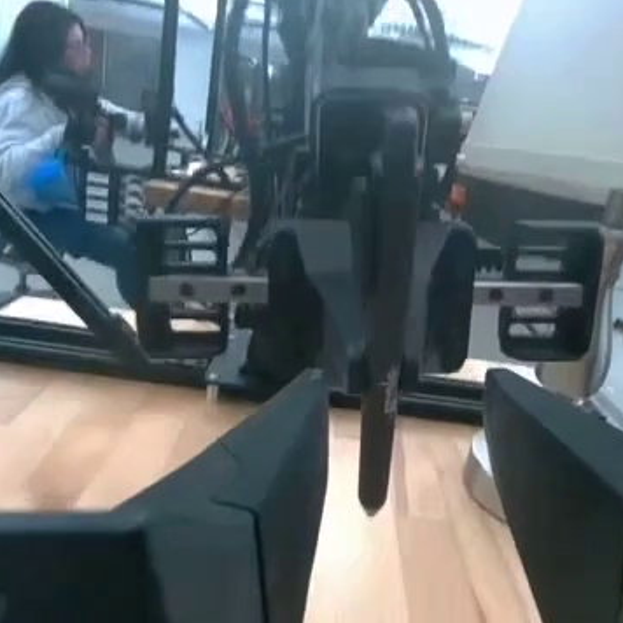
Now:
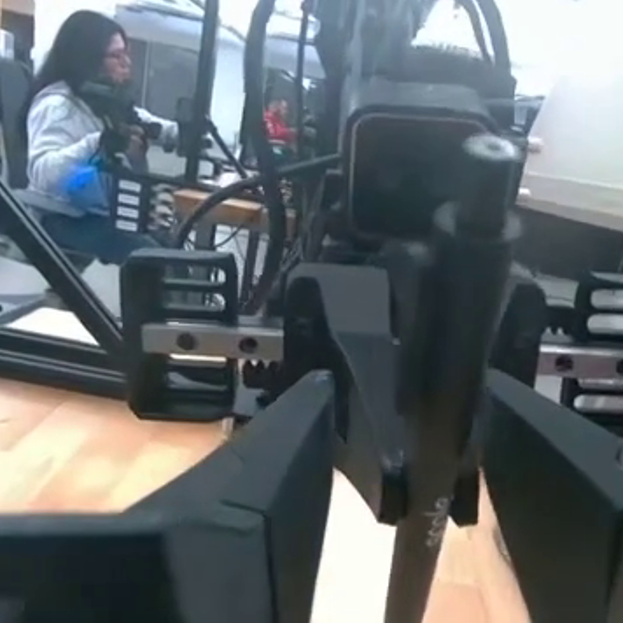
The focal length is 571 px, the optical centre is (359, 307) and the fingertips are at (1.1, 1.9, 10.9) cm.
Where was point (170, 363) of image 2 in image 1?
[172, 312]
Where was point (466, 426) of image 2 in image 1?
[405, 317]
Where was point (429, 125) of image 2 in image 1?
[380, 104]
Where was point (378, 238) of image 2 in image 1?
[341, 199]
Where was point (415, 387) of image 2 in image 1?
[367, 289]
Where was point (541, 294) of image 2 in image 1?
[471, 237]
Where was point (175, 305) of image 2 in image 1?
[175, 262]
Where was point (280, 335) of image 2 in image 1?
[265, 281]
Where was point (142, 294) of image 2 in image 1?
[147, 253]
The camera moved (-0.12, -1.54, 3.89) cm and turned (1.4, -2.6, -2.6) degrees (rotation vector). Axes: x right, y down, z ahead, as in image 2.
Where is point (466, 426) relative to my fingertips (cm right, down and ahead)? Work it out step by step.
In image 1: (405, 317)
Lens distortion: small
Corrected for the turn = (405, 317) rotated by (-1.4, 2.6, 2.6) degrees = (430, 334)
Disparity in y = 334 - 426 = -92 px
Pixels from centre = 334 - 307 = 27 px
Depth = (focal length × move down - pixels from centre × move ahead) / disparity = (571 × (-1.54) - 27 × 3.89) / (-92) = (-879.34 - 105.03) / (-92) = -984.37 / (-92) = 10.7 cm
Right of the camera = (x - centre x) × depth / focal length = (466 - 359) × 10.7 / 571 = 2.0 cm
Down from the camera = (y - centre y) × depth / focal length = (426 - 307) × 10.7 / 571 = 2.2 cm
Offset = (right, down, depth) - fingertips = (2.0, 2.2, 10.7) - (1.1, 1.9, 10.9) = (0.9, 0.3, -0.2) cm
Between the fingers? yes
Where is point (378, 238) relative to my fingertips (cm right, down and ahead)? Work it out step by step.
In image 1: (341, 199)
Lens distortion: small
Corrected for the turn = (341, 199) rotated by (-1.4, 2.6, 2.6) degrees = (372, 213)
Disparity in y = 213 - 238 = -25 px
Pixels from centre = 213 - 307 = -94 px
Depth = (focal length × move down - pixels from centre × move ahead) / disparity = (571 × (-1.54) - (-94) × 3.89) / (-25) = (-879.34 - (-365.66)) / (-25) = -513.68 / (-25) = 20.5 cm
Right of the camera = (x - centre x) × depth / focal length = (378 - 359) × 20.5 / 571 = 0.7 cm
Down from the camera = (y - centre y) × depth / focal length = (238 - 307) × 20.5 / 571 = -2.5 cm
Offset = (right, down, depth) - fingertips = (0.7, -2.5, 20.5) - (1.1, 1.9, 10.9) = (-0.4, -4.4, 9.6) cm
Between the fingers? no
